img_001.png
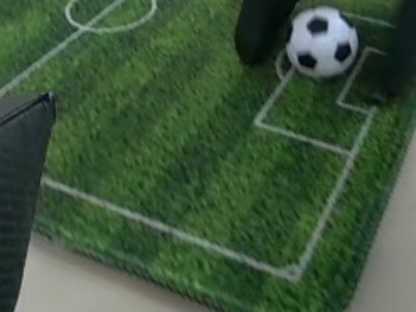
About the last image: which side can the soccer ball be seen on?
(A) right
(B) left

(A)

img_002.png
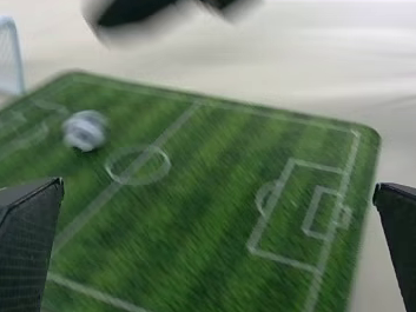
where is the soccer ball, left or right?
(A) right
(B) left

(B)

